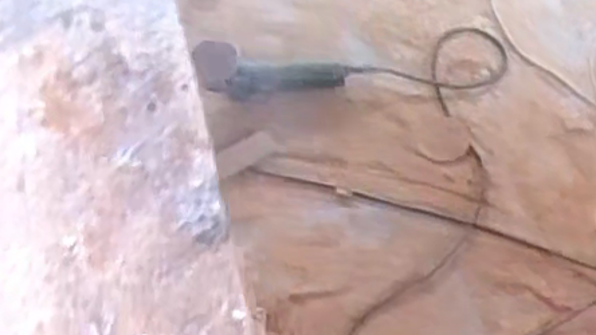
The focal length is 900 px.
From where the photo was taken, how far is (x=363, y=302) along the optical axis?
1446 millimetres

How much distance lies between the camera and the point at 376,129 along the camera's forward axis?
5.295ft

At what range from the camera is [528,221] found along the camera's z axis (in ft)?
4.976

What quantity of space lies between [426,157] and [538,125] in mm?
212

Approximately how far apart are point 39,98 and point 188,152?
14.1 cm

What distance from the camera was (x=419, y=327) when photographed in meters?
1.415

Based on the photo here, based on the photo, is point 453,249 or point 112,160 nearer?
point 112,160

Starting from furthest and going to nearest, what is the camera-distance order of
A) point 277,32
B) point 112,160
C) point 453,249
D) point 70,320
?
1. point 277,32
2. point 453,249
3. point 112,160
4. point 70,320

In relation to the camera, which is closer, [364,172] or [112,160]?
[112,160]

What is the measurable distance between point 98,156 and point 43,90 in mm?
87

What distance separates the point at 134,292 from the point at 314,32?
3.623 feet

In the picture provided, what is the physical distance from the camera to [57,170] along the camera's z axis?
721 millimetres

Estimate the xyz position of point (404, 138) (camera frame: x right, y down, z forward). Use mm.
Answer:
(191, -52, 1604)

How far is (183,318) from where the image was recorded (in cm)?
64.1

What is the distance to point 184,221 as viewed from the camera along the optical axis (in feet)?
2.275

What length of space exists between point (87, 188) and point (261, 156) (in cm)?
89.3

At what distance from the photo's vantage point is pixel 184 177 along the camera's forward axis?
28.40 inches

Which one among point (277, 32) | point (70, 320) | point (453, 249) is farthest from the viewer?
point (277, 32)

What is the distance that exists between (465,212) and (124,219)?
3.098 feet

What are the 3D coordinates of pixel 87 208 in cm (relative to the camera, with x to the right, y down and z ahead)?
(-16.0, 3.1, 69.0)

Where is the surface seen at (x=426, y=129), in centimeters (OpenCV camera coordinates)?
(23.1, -6.9, 161.2)

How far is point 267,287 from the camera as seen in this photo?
4.660 feet

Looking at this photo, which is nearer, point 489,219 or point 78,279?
point 78,279
